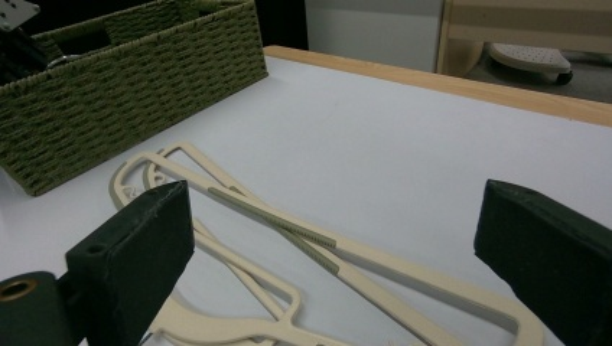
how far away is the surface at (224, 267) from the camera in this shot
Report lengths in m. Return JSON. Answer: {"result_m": 0.252}
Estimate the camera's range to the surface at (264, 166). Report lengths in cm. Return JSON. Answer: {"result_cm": 34.8}
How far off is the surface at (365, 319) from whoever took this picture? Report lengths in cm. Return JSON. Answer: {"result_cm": 20.5}
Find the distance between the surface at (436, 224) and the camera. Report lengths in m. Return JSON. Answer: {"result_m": 0.256}
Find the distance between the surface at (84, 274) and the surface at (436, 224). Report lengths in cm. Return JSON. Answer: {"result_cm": 24.9}
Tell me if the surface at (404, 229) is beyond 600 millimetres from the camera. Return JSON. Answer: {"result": false}
